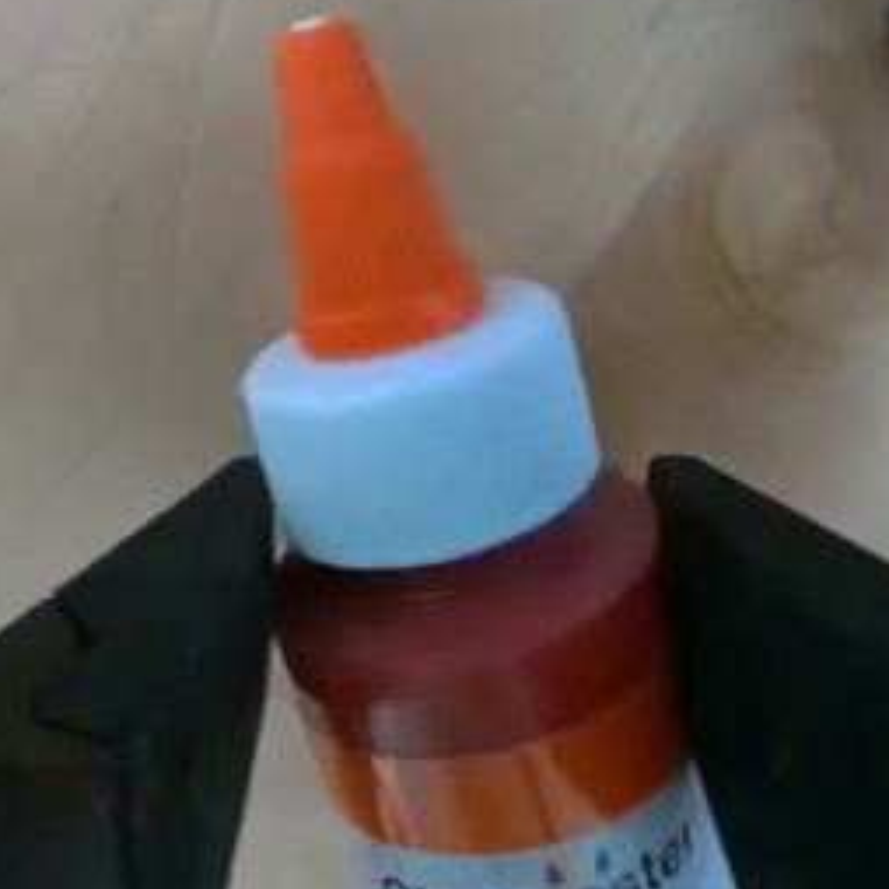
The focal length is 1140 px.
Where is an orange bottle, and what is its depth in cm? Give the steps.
Location: (467, 579)
Edges: (286, 524), (600, 455)
Apparent span = √((600 - 286)² + (524 - 455)²) = 321 px
Physical span ≈ 2.6 cm
Depth = focal length · physical span / apparent span = 1140 · 2.6 / 321 = 9.2 cm
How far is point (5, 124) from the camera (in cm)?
10.5
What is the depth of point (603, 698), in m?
0.084
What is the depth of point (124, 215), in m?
0.108
